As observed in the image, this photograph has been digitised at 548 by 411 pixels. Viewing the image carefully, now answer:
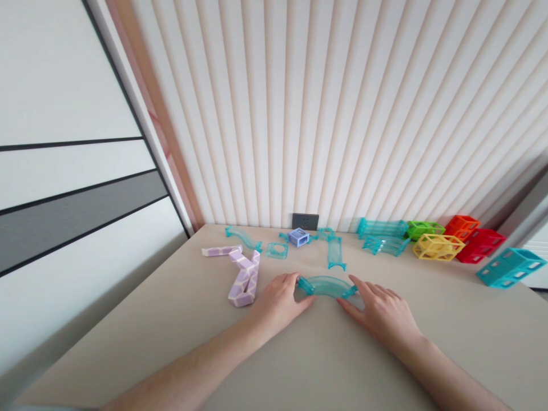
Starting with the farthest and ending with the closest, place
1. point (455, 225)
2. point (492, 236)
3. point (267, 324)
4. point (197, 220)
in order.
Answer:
point (197, 220) → point (455, 225) → point (492, 236) → point (267, 324)

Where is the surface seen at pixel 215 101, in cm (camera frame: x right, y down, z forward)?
(-12.6, -30.5, 41.0)

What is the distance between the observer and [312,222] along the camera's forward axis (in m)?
0.602

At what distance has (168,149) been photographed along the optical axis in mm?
518

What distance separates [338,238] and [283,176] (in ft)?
1.035

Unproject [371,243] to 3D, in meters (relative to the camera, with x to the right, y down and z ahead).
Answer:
(0.292, 0.153, 0.494)

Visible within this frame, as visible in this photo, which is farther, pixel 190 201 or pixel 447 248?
pixel 190 201

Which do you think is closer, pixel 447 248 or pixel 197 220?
pixel 447 248

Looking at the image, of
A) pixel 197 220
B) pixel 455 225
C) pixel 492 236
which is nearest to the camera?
pixel 492 236

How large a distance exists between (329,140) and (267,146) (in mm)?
161

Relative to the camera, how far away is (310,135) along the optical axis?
0.415 metres

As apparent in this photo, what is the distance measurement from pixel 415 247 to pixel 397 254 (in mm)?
83

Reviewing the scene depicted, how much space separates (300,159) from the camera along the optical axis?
46.3cm

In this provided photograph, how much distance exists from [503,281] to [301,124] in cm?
73.2

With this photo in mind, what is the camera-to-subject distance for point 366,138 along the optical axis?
1.273 feet

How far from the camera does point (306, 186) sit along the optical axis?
0.516m

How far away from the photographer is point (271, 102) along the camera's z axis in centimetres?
38.2

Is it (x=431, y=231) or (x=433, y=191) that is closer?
(x=433, y=191)

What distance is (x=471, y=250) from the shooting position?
41.8 centimetres

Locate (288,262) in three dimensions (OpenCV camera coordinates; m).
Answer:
(0.043, 0.206, 0.493)

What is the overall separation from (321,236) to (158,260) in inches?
17.94

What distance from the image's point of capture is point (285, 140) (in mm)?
437

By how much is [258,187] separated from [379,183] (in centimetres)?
35.7
